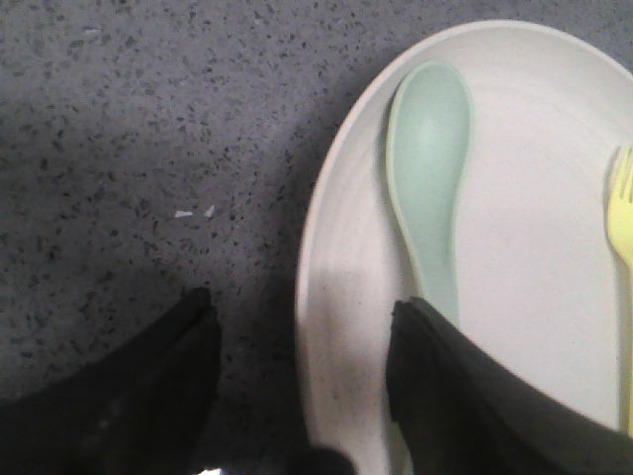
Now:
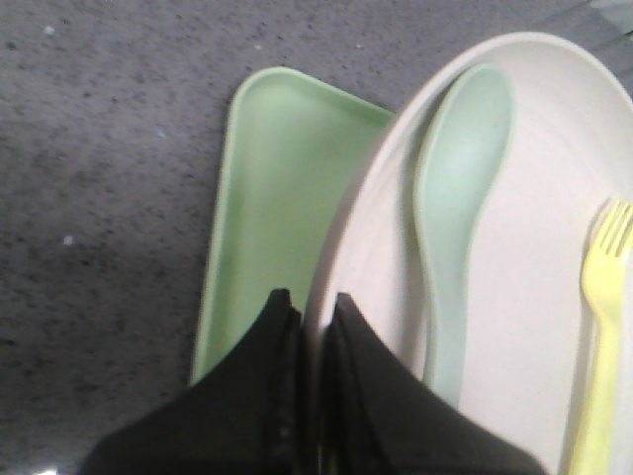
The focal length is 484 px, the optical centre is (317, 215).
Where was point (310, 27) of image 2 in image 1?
out of view
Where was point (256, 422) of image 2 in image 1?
on the gripper
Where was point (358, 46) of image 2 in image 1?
out of view
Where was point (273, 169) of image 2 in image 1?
out of view
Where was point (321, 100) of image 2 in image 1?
out of view
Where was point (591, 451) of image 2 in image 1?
out of view
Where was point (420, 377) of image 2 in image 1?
out of view
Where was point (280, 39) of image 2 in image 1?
out of view
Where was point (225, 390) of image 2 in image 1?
on the gripper
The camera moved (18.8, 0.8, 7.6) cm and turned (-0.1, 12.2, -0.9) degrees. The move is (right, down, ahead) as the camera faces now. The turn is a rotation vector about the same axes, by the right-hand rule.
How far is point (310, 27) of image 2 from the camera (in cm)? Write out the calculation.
In image 1: out of view, so can't triangulate
Estimated depth: about 28.3 cm
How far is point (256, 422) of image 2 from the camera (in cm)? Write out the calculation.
In image 1: it moves with the camera, so can't triangulate
Estimated depth: about 6.5 cm
